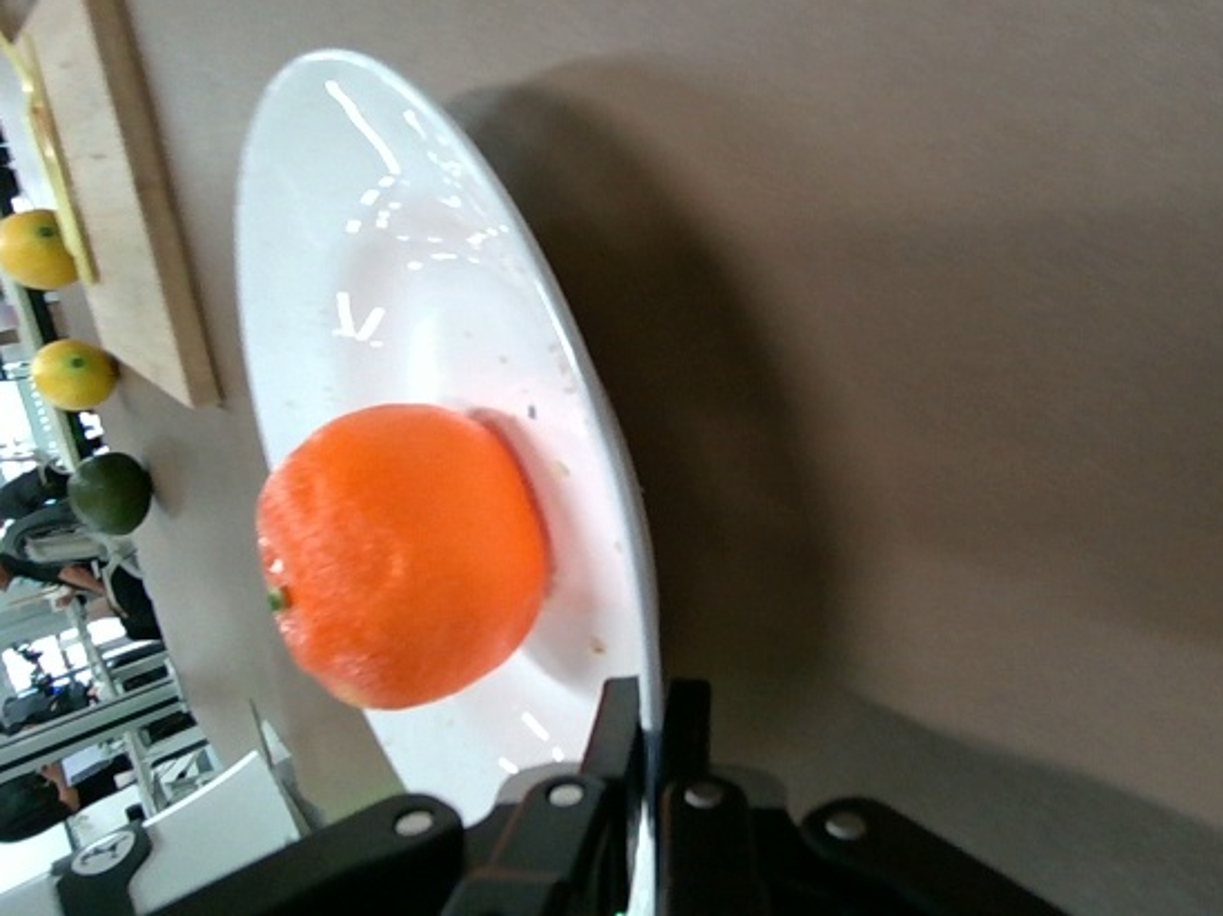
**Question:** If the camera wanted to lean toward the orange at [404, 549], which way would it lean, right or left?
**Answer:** left

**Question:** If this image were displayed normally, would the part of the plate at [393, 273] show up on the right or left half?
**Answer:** left

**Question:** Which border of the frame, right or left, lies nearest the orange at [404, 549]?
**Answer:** left

